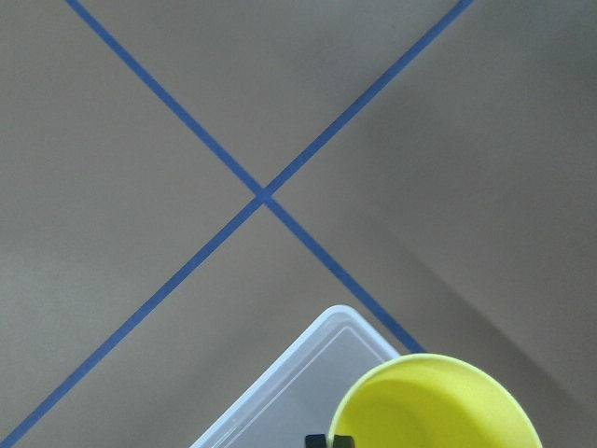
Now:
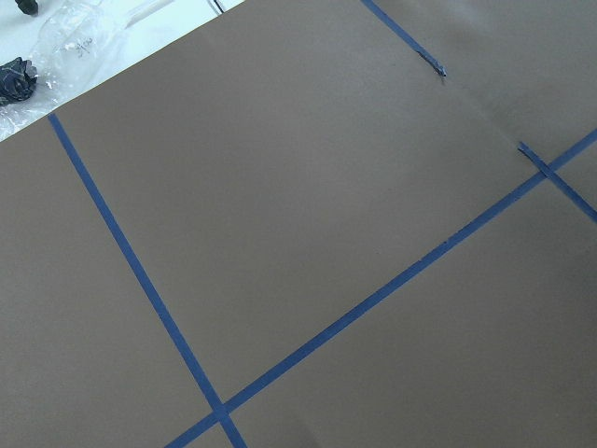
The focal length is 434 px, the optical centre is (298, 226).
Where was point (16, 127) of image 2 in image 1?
out of view
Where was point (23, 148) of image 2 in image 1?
out of view
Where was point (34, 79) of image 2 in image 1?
out of view
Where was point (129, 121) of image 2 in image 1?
out of view
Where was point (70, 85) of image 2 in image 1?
out of view
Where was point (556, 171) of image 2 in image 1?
out of view
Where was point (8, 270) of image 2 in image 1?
[47, 83]
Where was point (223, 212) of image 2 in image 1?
out of view
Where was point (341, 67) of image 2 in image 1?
out of view
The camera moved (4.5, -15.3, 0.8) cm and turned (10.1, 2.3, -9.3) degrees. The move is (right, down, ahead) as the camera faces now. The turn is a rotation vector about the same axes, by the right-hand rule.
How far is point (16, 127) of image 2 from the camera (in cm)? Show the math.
Match in image 1: out of view, so can't triangulate
Depth ≈ 59.9 cm
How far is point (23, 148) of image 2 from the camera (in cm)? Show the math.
Match in image 1: out of view, so can't triangulate
Depth ≈ 49.4 cm
